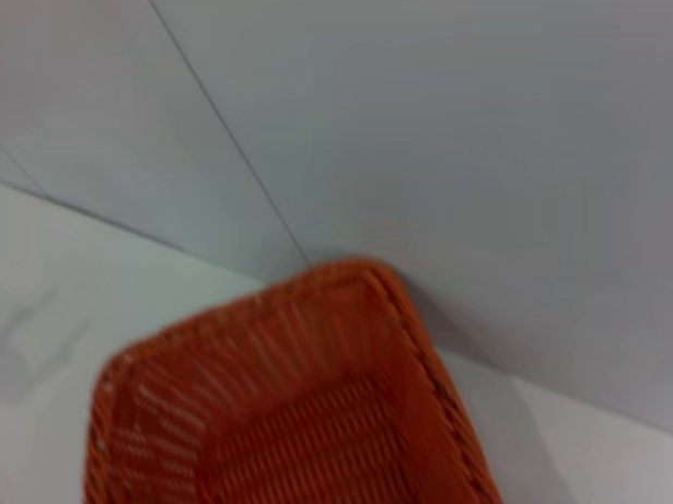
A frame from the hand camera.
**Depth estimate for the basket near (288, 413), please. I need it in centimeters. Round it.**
45

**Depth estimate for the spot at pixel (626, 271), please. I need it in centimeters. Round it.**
27

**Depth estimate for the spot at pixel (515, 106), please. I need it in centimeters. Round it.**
23

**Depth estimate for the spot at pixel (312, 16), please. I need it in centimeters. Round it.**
25

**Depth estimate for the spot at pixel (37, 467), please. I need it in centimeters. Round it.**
50

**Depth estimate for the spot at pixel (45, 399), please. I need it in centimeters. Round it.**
54

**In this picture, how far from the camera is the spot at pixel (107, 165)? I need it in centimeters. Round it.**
53

